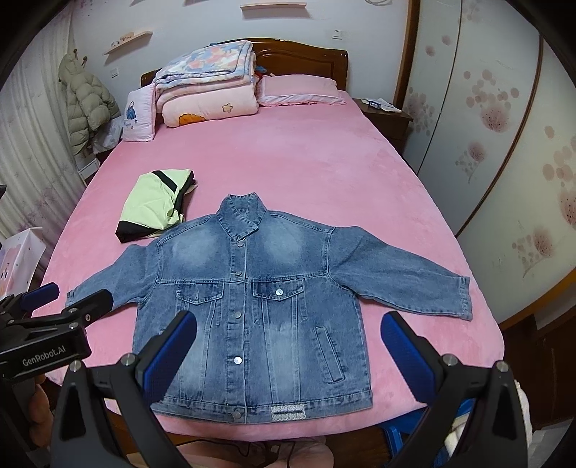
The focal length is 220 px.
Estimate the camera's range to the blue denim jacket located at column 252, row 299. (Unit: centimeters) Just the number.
52.0
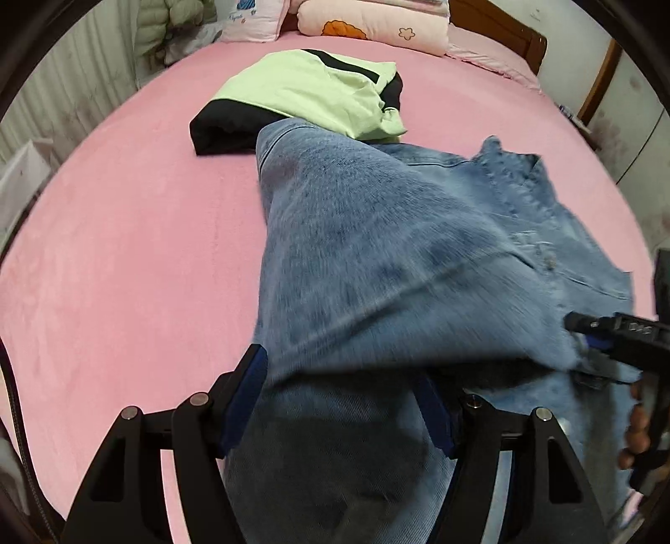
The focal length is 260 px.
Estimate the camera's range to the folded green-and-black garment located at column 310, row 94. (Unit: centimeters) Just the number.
25.4
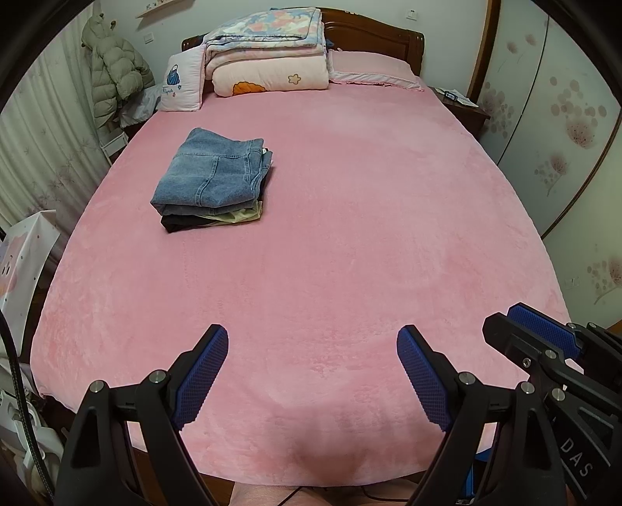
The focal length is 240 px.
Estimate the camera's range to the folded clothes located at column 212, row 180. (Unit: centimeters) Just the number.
54.6
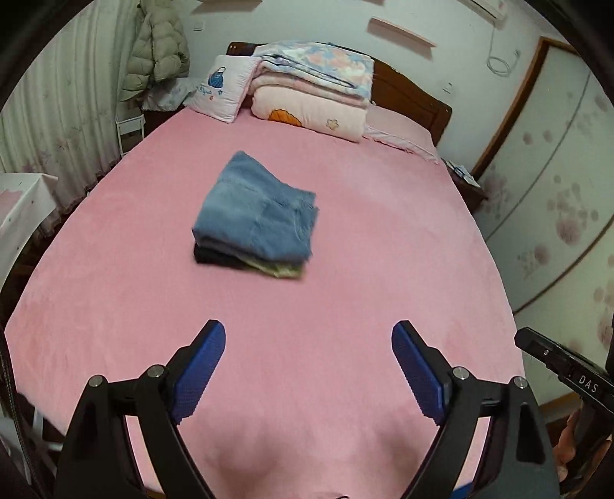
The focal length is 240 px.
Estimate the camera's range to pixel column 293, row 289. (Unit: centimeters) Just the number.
56.4
